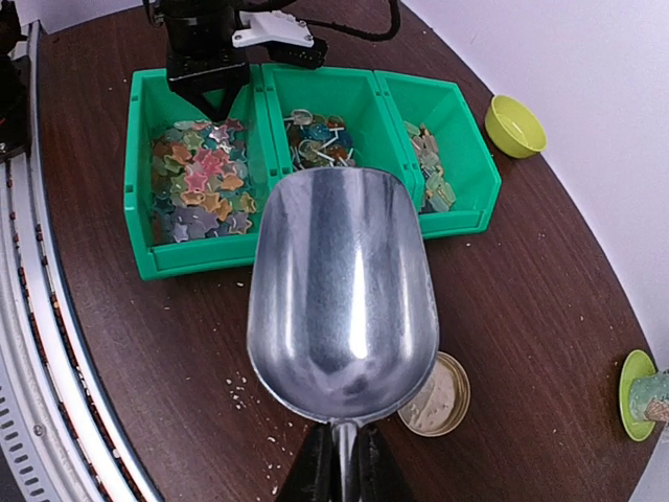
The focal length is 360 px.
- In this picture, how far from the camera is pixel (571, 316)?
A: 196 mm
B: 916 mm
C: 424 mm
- C
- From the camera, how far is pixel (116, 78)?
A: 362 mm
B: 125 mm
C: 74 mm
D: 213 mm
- A
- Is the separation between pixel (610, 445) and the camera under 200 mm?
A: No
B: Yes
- A
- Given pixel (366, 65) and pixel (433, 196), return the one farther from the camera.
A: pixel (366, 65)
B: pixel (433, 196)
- A
